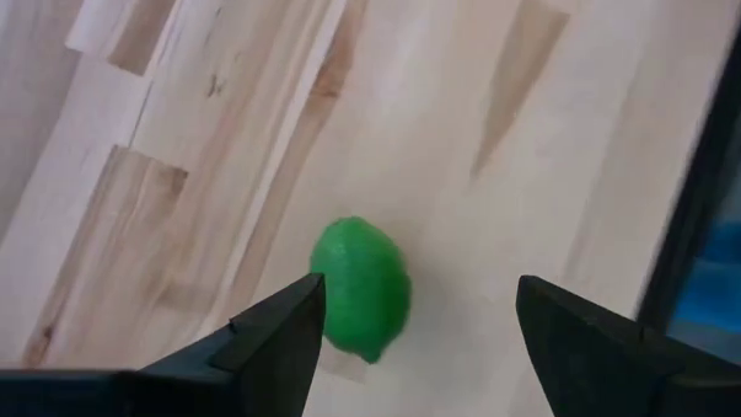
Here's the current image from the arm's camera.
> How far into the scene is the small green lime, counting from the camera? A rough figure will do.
Somewhere near 17cm.
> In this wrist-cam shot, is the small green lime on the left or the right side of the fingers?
Pretty sure it's left.
